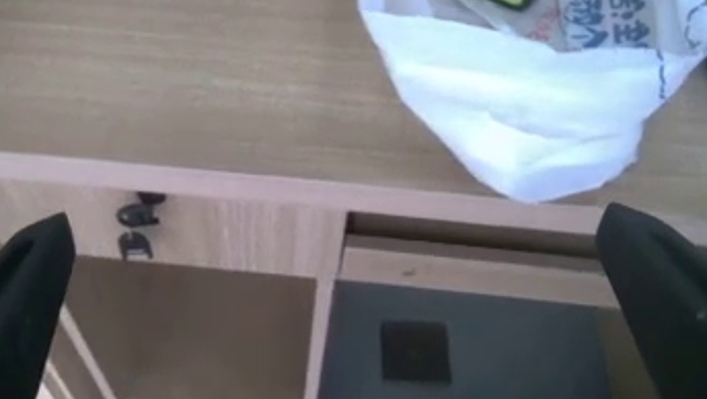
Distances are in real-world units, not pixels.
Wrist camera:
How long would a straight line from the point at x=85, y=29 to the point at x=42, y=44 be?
3.5 cm.
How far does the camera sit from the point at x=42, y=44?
50.1 cm.
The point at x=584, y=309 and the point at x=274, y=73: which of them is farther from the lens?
The point at x=584, y=309.
